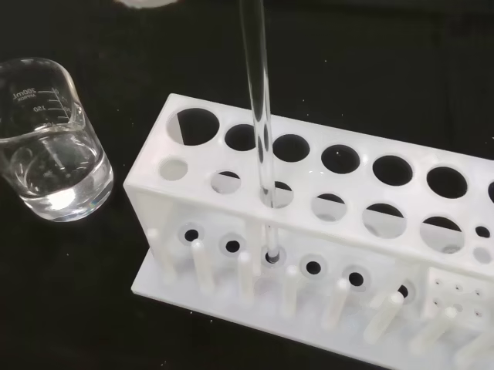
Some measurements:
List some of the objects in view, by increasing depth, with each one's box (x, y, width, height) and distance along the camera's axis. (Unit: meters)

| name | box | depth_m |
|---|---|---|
| clear glass tube | [239, 0, 40, 263] | 0.173 |
| white test tube rack | [124, 94, 370, 276] | 0.235 |
| glass beaker | [0, 58, 113, 163] | 0.281 |

